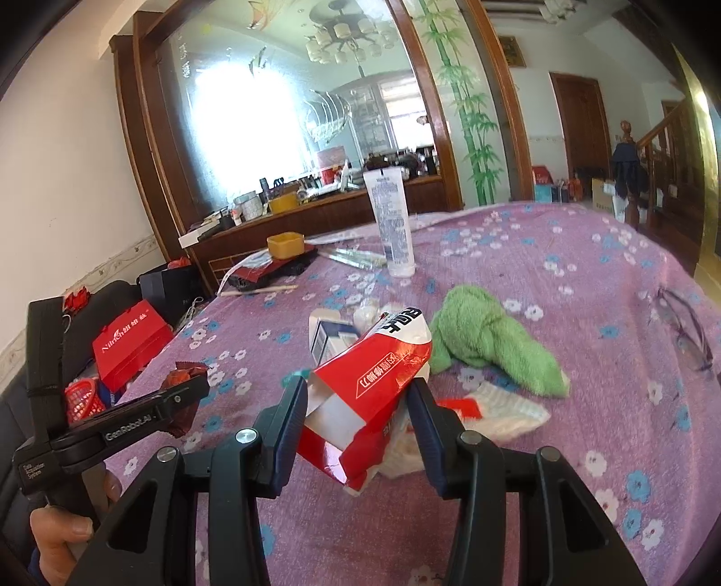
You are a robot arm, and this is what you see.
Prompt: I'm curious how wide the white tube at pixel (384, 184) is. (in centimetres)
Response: 4.4 centimetres.

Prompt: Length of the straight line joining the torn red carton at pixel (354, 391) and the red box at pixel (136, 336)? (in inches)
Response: 42.6 inches.

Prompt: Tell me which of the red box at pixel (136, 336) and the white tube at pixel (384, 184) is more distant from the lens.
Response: The red box.

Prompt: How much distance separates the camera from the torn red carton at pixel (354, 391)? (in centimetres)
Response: 10.2 centimetres.

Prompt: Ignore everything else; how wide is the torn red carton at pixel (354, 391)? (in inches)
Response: 1.4 inches.

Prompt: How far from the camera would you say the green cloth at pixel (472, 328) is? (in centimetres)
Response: 19.9 centimetres.

